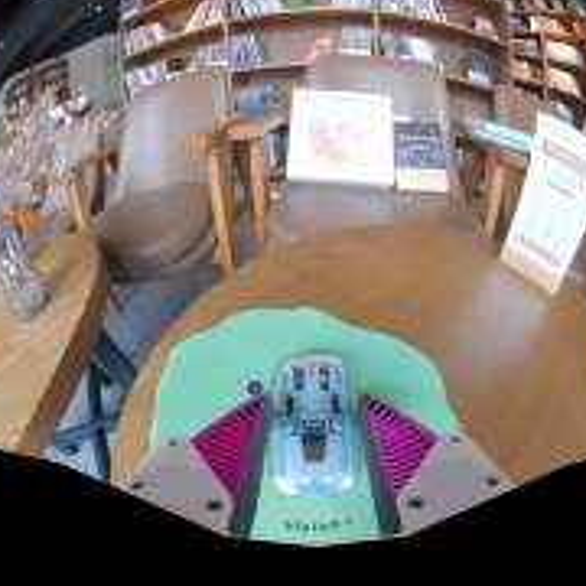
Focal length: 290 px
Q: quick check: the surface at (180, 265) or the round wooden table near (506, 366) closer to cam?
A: The nearer one is the round wooden table near (506, 366).
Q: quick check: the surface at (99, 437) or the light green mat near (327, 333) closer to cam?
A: The nearer one is the light green mat near (327, 333).
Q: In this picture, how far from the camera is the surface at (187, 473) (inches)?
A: It's 3.1 in away.
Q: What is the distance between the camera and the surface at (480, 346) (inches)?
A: The depth is 8.9 in.
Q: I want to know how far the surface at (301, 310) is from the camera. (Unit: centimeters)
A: Looks like 28.0 cm.
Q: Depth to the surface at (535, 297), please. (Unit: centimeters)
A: 25.9 cm from the camera.
